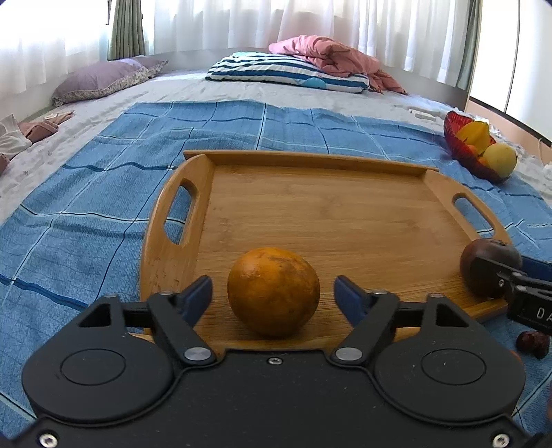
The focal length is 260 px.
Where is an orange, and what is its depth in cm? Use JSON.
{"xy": [273, 291], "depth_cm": 12.3}
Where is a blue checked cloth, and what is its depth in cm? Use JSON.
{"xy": [86, 214], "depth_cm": 22.5}
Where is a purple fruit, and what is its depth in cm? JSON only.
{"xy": [472, 262], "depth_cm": 16.5}
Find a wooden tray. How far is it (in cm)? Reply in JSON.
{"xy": [345, 214], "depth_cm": 25.5}
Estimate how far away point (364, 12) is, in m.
1.128
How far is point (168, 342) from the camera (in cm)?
6.5
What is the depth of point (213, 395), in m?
0.045
